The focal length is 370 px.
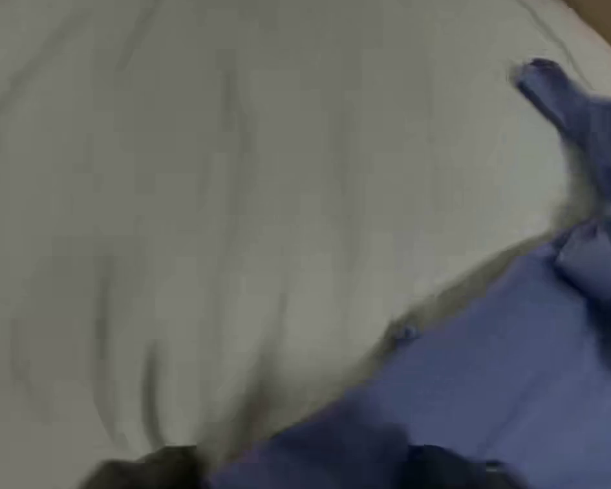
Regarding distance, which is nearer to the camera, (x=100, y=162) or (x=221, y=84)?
(x=100, y=162)

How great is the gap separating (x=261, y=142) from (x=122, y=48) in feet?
0.387

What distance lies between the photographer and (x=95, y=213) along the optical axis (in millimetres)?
121

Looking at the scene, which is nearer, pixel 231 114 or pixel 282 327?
pixel 282 327

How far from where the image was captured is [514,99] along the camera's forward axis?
20.3 cm

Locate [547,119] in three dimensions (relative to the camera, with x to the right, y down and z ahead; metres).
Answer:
(0.155, -0.086, 0.199)

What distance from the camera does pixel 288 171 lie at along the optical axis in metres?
0.140

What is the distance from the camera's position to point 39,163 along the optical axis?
131 mm

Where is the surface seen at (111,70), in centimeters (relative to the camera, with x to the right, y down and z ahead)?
(-10.1, -9.6, 16.6)

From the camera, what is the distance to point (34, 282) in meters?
0.104

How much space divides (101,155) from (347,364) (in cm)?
12.5

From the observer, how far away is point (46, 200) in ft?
0.399

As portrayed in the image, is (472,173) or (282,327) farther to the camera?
(472,173)

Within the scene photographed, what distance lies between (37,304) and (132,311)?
0.119 ft

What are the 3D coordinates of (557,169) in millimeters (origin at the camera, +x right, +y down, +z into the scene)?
(136, -45, 170)

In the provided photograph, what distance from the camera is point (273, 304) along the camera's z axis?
0.111 m

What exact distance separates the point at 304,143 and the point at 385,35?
126mm

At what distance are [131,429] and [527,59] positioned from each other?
35.5cm

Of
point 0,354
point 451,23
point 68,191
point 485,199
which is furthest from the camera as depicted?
point 451,23

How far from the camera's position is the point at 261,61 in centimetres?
17.8

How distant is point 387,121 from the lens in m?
0.164

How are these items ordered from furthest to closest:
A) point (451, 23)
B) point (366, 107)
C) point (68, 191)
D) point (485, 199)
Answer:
point (451, 23) → point (366, 107) → point (485, 199) → point (68, 191)

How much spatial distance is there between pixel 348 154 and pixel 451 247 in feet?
0.183
